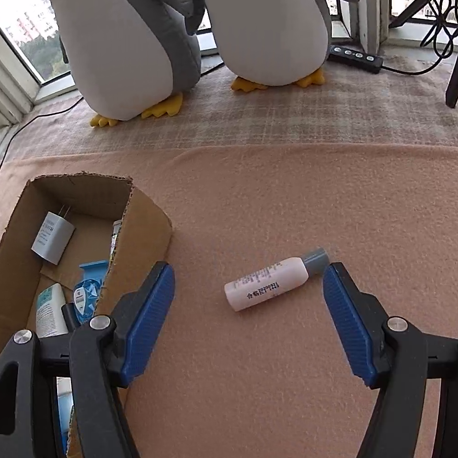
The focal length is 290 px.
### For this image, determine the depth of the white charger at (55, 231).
Its depth is about 9.2 in.

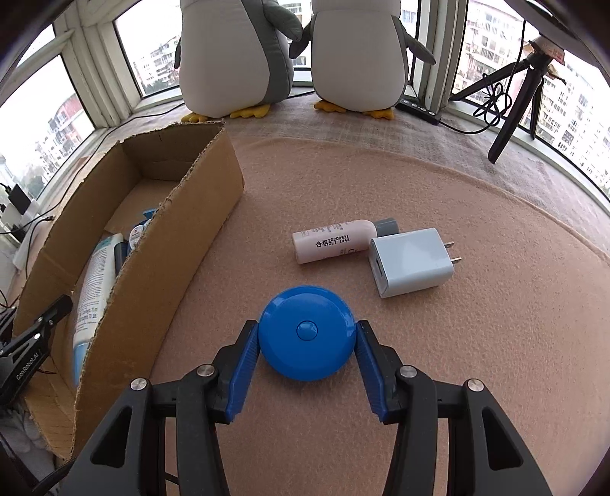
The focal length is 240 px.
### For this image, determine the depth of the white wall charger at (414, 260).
Its depth is about 5.1 in.

